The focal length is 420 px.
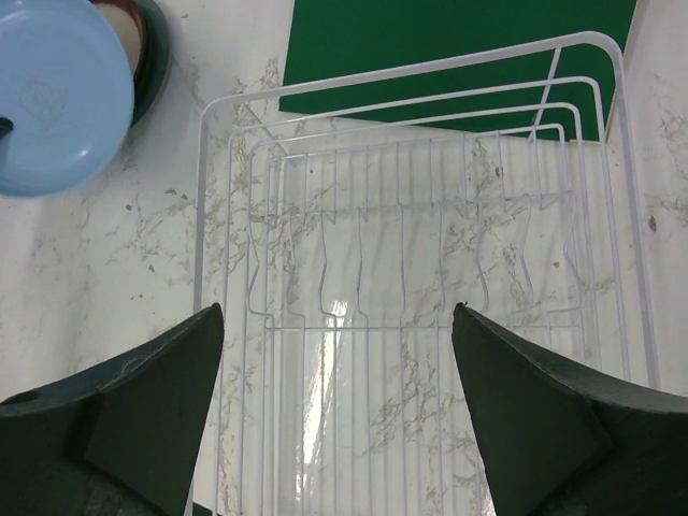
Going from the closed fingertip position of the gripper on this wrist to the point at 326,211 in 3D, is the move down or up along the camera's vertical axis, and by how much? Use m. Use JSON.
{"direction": "up", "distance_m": 0.069}

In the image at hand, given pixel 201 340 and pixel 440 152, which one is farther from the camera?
pixel 440 152

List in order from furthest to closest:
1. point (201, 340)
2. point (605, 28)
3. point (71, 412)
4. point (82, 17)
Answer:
point (82, 17) → point (605, 28) → point (201, 340) → point (71, 412)

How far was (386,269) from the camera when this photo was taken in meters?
0.402

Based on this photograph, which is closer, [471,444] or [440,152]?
[471,444]

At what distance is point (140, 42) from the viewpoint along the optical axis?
48.8cm

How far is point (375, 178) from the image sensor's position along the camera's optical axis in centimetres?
41.8

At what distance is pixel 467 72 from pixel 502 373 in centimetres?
36.0

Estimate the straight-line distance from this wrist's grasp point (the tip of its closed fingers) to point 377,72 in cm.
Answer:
22.3

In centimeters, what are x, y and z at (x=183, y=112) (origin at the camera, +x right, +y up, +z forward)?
(-19.0, 17.5, 50.0)

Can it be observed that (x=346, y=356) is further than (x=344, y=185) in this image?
No

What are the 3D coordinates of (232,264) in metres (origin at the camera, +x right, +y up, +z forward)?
(-0.117, -0.007, 0.451)

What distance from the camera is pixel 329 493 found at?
38.6cm

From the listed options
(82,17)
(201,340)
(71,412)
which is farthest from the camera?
(82,17)

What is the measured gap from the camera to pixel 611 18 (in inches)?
13.78

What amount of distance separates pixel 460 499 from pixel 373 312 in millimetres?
175

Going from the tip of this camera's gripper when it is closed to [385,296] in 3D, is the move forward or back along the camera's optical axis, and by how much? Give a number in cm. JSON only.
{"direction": "forward", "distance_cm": 24.9}

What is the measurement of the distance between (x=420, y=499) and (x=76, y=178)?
1.470 feet

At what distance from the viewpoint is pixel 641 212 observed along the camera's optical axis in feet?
1.138

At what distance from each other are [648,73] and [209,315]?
1.386ft

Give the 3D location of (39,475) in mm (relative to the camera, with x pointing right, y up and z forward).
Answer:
(-44, -32, 61)

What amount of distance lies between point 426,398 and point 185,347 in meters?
0.303

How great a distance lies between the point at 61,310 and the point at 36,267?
75mm

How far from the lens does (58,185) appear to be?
0.422 meters

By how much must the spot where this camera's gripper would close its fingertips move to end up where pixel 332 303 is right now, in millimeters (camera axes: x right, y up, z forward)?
(-7, -23, 263)

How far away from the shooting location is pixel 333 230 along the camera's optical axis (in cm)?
42.3

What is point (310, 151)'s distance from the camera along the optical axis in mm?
444
